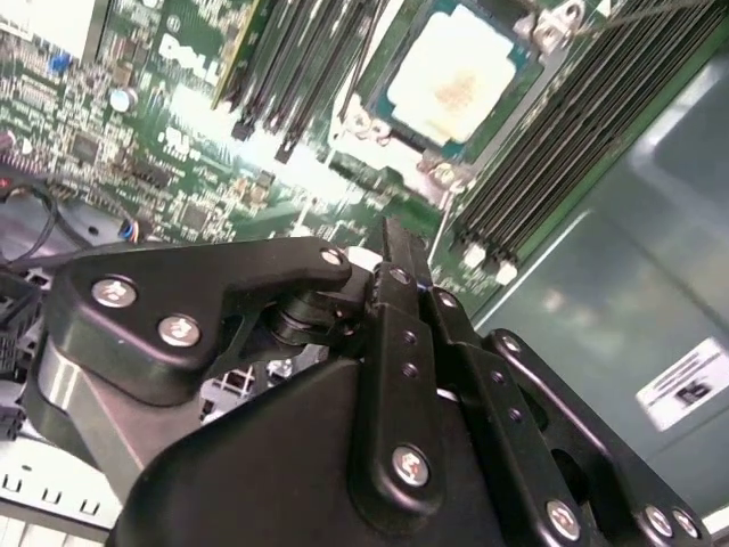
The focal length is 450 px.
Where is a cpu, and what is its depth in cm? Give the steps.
Pixel: (456, 74)
Endpoints: (410, 50), (495, 104)
Apparent size = sqrt((495 - 410)^2 + (104 - 50)^2) = 101 px
Real size: about 4.4 cm
Depth = focal length * real size / apparent size = 450 * 4.4 / 101 = 19.6 cm
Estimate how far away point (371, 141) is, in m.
0.211
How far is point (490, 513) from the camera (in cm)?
7.2
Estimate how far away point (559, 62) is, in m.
0.194
